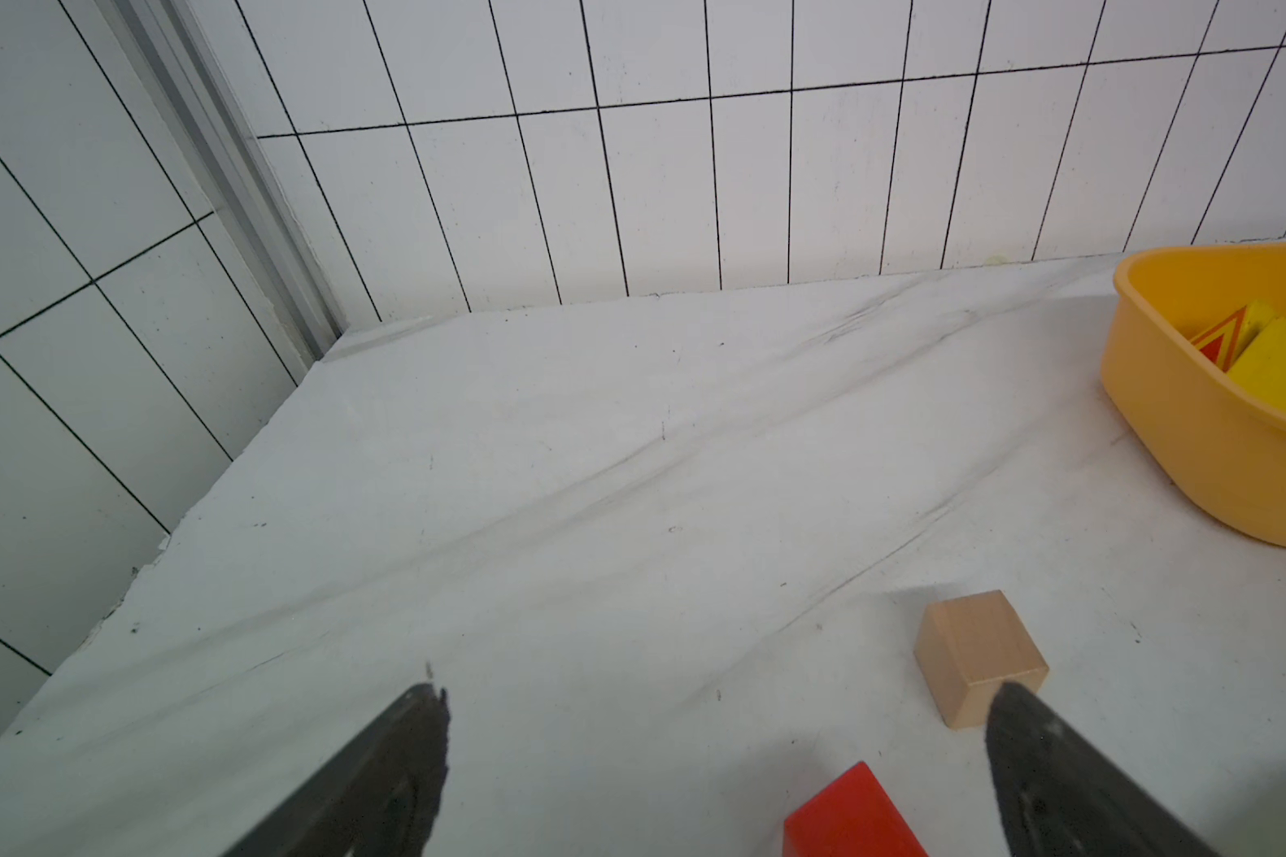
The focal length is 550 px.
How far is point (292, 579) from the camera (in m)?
0.253
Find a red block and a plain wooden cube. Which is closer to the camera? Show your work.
Red block: at (851, 832), depth: about 14.6 cm
Plain wooden cube: at (981, 657), depth: about 17.9 cm
Comparison: 14.6 < 17.9
Closer: red block
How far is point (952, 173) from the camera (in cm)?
41.5
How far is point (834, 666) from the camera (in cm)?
20.8
